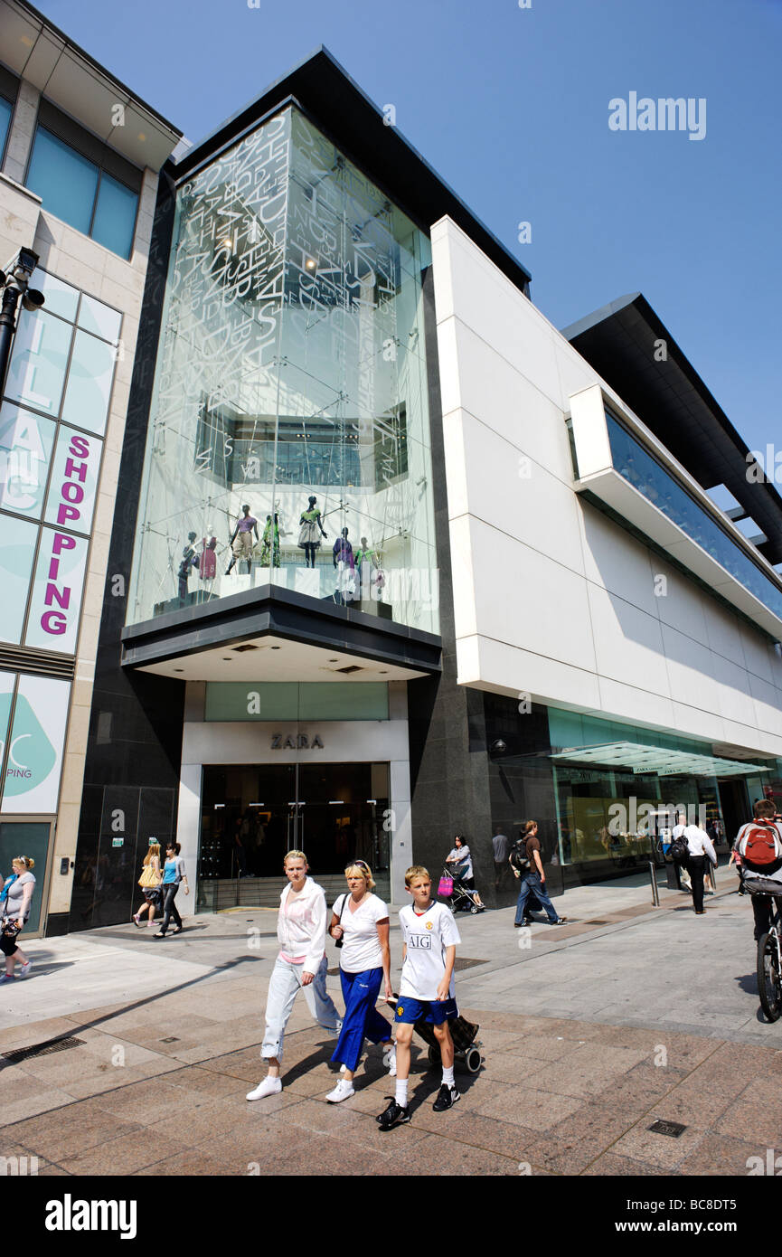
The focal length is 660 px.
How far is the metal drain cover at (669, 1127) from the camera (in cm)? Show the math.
Edge pixels: (651, 1124), (683, 1133)
Physical size ≈ 19.9 cm
Size in the image = sqrt((683 - 651)^2 + (1133 - 1124)^2) = 33 px
Depth = focal length * physical size / size in the image = 660 * 19.9 / 33 = 398.0 cm
